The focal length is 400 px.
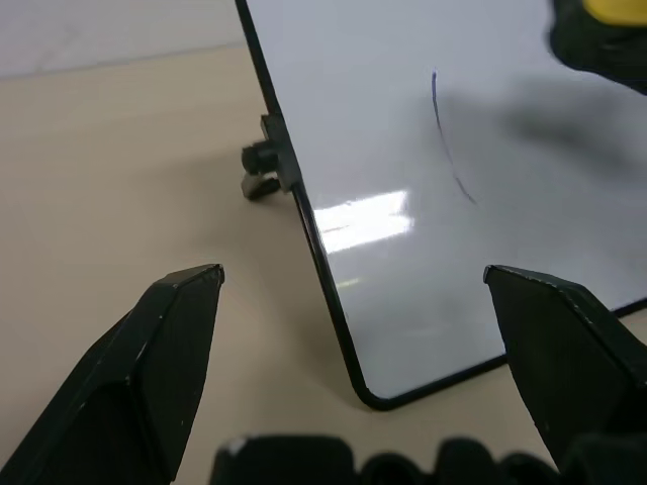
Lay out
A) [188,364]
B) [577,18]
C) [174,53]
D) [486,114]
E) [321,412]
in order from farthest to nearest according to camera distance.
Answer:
1. [174,53]
2. [486,114]
3. [321,412]
4. [577,18]
5. [188,364]

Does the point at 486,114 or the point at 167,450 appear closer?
the point at 167,450

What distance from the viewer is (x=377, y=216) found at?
173mm

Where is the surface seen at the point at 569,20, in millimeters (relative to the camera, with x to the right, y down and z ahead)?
(78, -71, 123)

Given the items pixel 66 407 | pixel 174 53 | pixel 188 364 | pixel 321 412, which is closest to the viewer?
pixel 66 407

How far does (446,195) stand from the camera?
180 millimetres

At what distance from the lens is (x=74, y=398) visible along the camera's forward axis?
0.186ft

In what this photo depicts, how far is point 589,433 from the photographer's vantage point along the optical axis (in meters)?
0.067

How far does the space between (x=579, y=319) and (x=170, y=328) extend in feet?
0.238

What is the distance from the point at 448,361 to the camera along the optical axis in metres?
0.166

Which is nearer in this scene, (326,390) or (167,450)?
(167,450)

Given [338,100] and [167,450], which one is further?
[338,100]

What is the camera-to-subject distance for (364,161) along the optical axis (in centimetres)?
17.6

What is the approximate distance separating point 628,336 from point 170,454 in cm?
8.1

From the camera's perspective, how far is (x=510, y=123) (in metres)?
0.192

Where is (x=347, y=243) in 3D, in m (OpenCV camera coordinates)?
(0.010, -0.001, 0.169)

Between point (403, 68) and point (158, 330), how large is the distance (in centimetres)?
16.9

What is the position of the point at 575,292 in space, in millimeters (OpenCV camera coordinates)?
(48, 9, 75)

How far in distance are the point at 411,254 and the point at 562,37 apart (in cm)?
9.3

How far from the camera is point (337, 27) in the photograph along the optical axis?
7.28 inches

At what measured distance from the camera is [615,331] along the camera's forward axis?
0.067 m

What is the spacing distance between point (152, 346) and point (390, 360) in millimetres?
118

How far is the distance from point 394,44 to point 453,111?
0.139 feet
